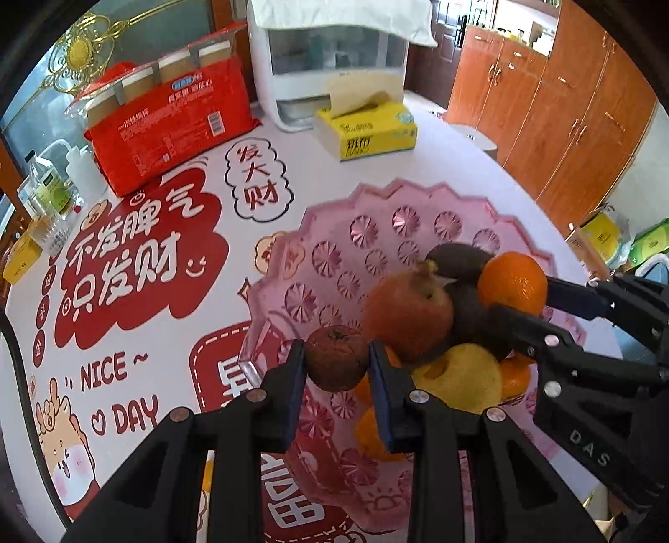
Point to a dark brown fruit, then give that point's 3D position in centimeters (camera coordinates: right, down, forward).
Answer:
(460, 255), at (10.6, -2.4, 19.5)

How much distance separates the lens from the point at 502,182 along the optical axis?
0.336m

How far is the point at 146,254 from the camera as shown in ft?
0.860

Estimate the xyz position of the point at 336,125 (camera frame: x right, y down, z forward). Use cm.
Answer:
(0.5, -21.7, 30.5)

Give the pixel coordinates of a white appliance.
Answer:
(334,58)

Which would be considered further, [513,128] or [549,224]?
[513,128]

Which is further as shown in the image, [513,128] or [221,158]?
[513,128]

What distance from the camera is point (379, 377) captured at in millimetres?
89

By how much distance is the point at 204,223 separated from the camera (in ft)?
0.932

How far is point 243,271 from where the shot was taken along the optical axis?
250 mm

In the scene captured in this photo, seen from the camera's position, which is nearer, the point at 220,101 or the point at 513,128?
the point at 220,101

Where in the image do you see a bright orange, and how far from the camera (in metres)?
[512,284], 0.113 metres

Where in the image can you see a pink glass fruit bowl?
(376, 221)

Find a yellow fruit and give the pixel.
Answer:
(464,384)

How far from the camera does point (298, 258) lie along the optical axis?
187mm

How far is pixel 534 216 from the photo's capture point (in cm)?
30.2

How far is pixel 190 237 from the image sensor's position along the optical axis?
27.4 cm

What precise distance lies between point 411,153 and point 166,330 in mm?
410

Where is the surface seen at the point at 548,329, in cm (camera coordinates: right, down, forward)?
(9.8, 2.1, 8.4)

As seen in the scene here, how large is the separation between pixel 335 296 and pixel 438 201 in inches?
5.15

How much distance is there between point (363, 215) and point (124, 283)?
291mm

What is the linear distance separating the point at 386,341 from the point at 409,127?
317 millimetres

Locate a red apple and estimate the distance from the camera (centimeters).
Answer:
(407,317), 16.7 centimeters
